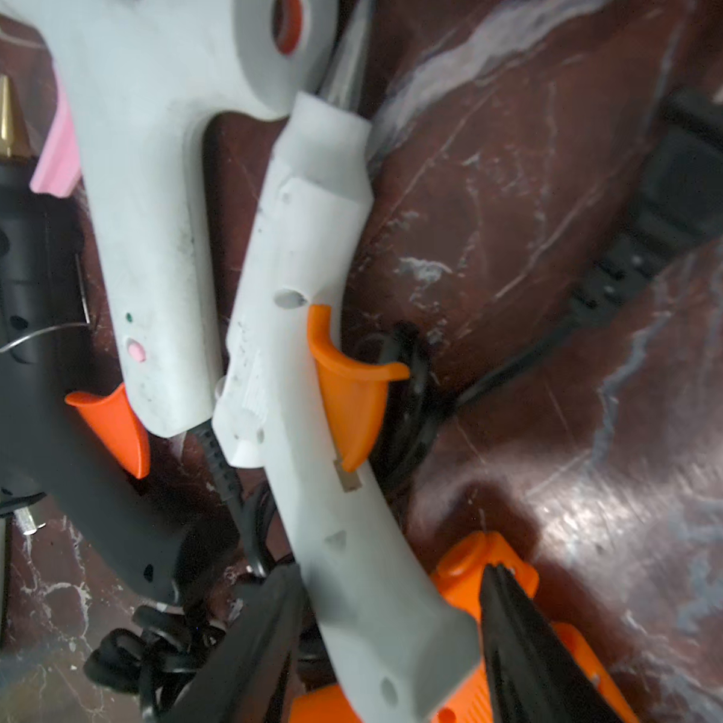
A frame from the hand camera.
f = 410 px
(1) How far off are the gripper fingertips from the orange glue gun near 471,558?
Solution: About 3.1 cm
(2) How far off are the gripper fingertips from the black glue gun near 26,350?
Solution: About 17.1 cm
